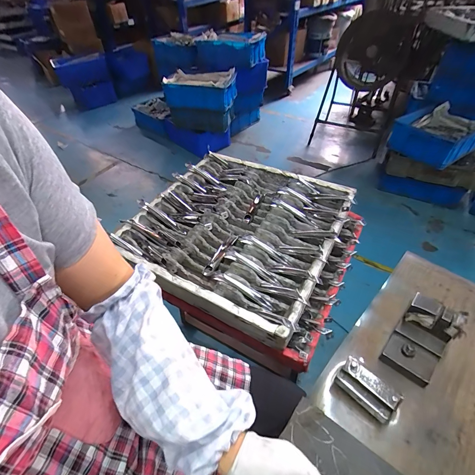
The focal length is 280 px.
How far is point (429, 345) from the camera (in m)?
0.362
